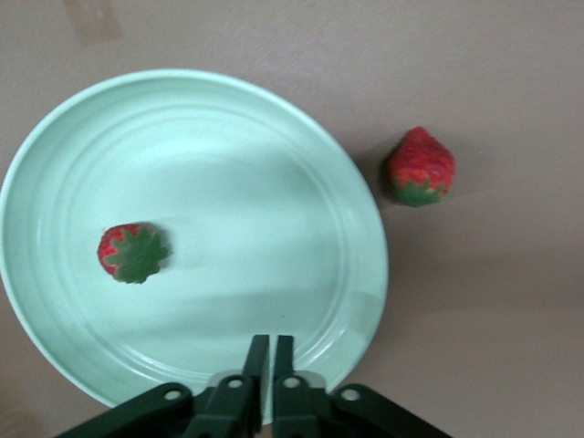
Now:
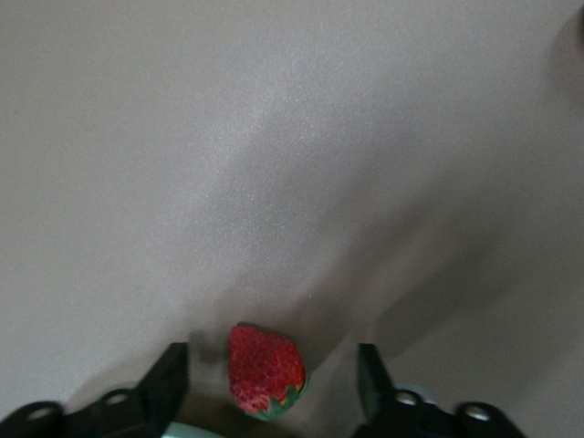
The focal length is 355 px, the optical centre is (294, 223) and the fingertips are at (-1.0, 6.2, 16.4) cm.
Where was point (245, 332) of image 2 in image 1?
[422, 132]
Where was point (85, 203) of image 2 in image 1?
out of view
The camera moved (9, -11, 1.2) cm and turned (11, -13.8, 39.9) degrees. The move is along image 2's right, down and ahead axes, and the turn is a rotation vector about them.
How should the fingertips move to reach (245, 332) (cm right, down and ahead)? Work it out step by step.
Match in image 1: (422, 132)
Lens distortion: small
Without the rotation = (422, 132) rotated by (-11, 13.8, -39.9) degrees = (439, 100)
Shift in y = 100 - 332 = -232 px
Pixels from centre = 100 - 223 = -123 px
Depth = (focal length * move down - pixels from centre * move ahead) / shift = (355 * (-11) - (-123) * 1.2) / (-232) = (-3905 - (-147.6)) / (-232) = -3757.4 / (-232) = 16.2 cm
Right of the camera = (x - centre x) * depth / focal length = (245 - 294) * 16.2 / 355 = -2.2 cm
Down from the camera = (y - centre y) * depth / focal length = (332 - 223) * 16.2 / 355 = 5.0 cm
Offset = (right, down, depth) - fingertips = (-2.2, 5.0, 16.2) - (-1.0, 6.2, 16.4) = (-1.2, -1.2, -0.2) cm
Between the fingers? maybe
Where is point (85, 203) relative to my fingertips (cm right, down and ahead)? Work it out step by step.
Match in image 1: out of view, so can't triangulate
Estimated depth ≈ 15.9 cm
Right of the camera = (x - centre x) * depth / focal length = (85 - 294) * 15.9 / 355 = -9.4 cm
Down from the camera = (y - centre y) * depth / focal length = (203 - 223) * 15.9 / 355 = -0.9 cm
Offset = (right, down, depth) - fingertips = (-9.4, -0.9, 15.9) - (-1.0, 6.2, 16.4) = (-8.4, -7.1, -0.5) cm
Between the fingers? no
